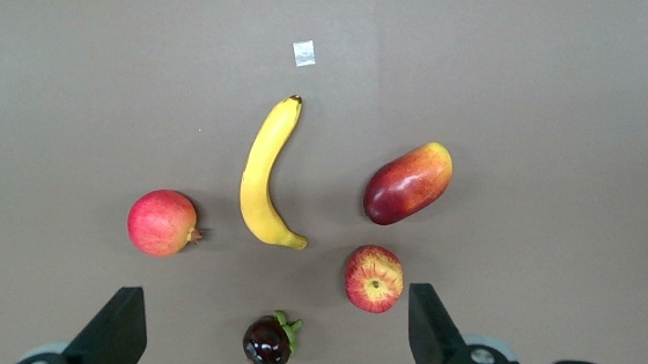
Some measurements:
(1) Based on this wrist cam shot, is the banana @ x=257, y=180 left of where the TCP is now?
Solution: Yes.
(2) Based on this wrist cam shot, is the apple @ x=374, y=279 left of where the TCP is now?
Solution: No.
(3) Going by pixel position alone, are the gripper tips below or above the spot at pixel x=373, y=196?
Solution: Below.
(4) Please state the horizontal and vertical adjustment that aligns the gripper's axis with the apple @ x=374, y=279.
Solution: 8.5 cm right, then 14.0 cm down.
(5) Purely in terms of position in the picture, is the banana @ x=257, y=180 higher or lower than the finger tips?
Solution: Higher.
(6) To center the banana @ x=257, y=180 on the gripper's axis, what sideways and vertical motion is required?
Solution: 5.1 cm left, then 3.5 cm down.
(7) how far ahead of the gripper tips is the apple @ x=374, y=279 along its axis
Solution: Around 33.1 cm.
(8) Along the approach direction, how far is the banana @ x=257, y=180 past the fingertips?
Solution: Around 37.0 cm.
